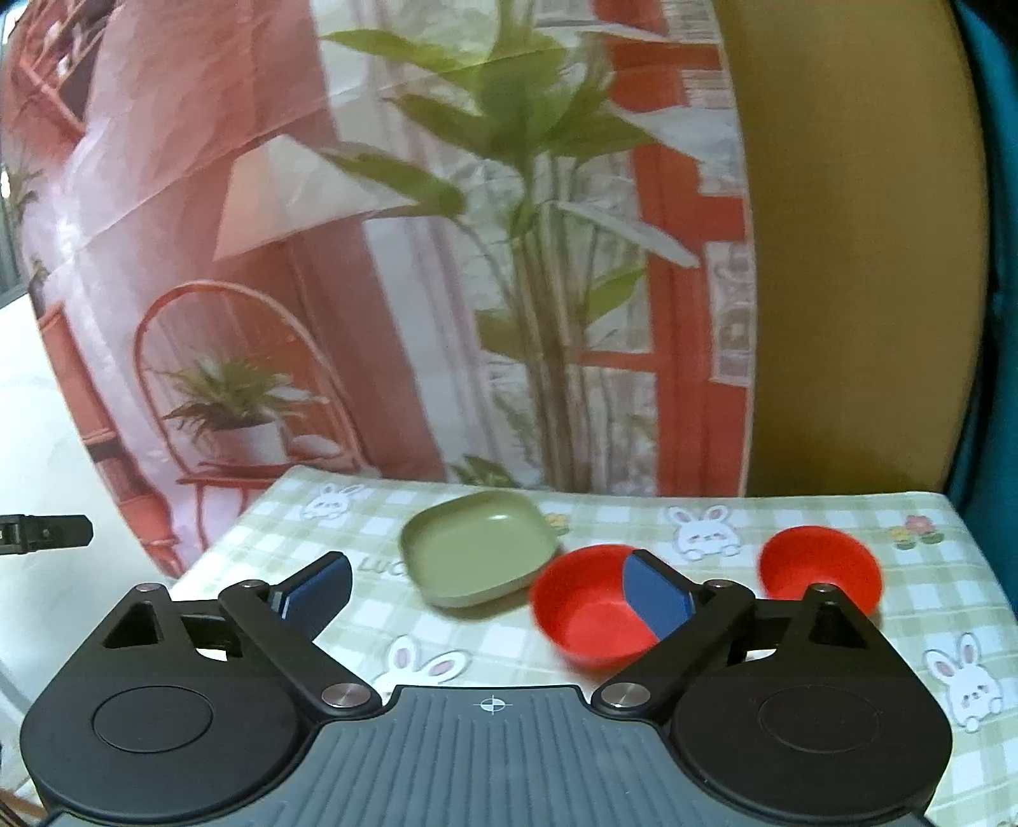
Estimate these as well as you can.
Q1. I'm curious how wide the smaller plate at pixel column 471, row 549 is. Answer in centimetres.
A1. It's about 15.2 centimetres across.

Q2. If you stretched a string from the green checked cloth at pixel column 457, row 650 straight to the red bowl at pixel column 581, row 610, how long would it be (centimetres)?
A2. Roughly 11.2 centimetres in a straight line.

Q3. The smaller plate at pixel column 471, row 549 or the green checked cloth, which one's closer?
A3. The nearer one is the green checked cloth.

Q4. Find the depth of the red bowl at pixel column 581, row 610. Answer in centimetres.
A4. I'd estimate 39.5 centimetres.

